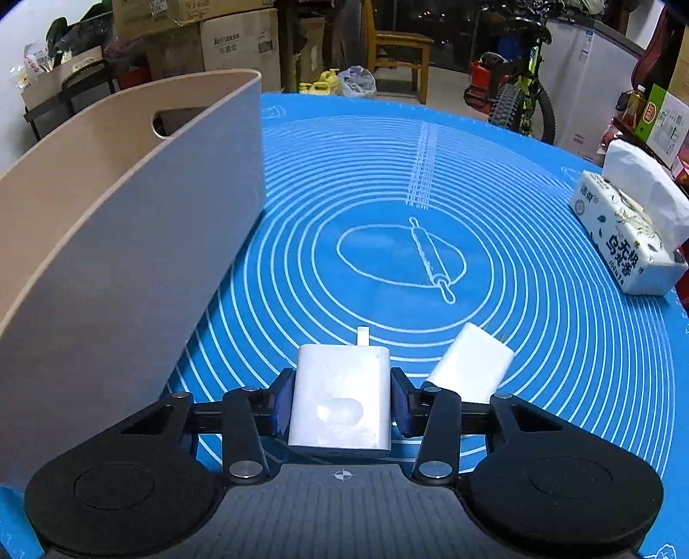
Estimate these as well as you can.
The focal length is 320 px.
The image puts the bin wall at x=107, y=267 at a depth of 94 mm.
The additional distance from the camera to the spot at pixel x=563, y=306, beyond the white charger at x=339, y=395, is 80 mm.
As for the spot at pixel x=86, y=222 and the spot at pixel x=188, y=385, the farther away is the spot at pixel x=188, y=385.
A string stretched from the spot at pixel x=420, y=287 to the bin wall at x=107, y=267 would measure 179 mm.
By my estimate, the spot at pixel x=134, y=335 is 120 mm from the camera.
